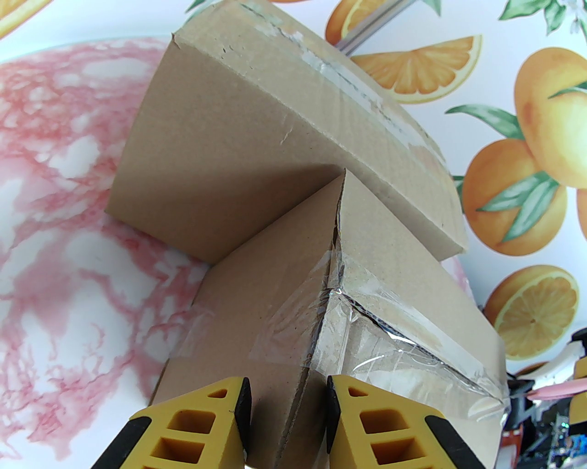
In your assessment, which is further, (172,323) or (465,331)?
(172,323)

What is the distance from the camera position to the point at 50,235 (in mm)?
183

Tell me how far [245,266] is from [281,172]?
61 millimetres

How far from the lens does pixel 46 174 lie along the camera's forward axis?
0.631 feet

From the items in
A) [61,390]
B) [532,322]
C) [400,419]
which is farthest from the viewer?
[532,322]

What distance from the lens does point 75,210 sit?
203 millimetres

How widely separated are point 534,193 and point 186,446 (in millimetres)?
725

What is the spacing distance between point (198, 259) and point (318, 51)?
0.623 feet

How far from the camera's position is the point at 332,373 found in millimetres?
90

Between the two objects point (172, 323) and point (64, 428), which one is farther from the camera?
point (172, 323)

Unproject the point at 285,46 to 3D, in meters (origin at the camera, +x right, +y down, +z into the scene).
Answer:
(0.000, -0.104, 0.146)

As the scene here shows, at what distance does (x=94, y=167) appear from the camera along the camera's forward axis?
0.224m

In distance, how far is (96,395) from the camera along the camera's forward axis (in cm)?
16.3

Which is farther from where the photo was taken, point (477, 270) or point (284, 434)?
point (477, 270)

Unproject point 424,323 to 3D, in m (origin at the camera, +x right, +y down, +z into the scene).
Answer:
(0.066, 0.041, 0.132)

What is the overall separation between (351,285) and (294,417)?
0.052m

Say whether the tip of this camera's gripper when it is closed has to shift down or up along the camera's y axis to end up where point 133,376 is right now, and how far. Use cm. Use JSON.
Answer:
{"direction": "down", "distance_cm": 5.7}

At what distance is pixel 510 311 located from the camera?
60.1cm

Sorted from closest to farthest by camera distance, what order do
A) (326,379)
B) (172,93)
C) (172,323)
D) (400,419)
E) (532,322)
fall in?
(400,419) → (326,379) → (172,93) → (172,323) → (532,322)

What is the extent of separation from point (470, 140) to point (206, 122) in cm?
63.1

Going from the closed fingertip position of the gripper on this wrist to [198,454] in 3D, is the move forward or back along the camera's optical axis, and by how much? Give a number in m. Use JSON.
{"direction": "back", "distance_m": 0.035}

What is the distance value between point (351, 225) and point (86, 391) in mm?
206

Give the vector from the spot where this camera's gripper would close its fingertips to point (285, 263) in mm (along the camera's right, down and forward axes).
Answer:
(5, -33, 47)

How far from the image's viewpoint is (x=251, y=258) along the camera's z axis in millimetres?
181

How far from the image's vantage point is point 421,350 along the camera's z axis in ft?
0.401

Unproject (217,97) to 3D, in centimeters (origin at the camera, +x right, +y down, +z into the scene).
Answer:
(-3.0, -6.0, 12.2)

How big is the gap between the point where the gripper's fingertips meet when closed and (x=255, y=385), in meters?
0.009
